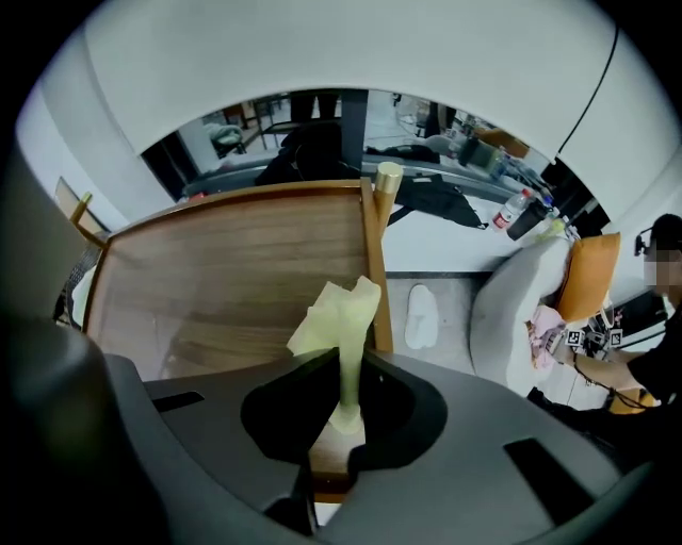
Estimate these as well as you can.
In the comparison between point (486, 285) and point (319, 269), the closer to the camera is point (319, 269).
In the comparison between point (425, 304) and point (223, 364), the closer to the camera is point (223, 364).
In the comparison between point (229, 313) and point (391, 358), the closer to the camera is point (391, 358).
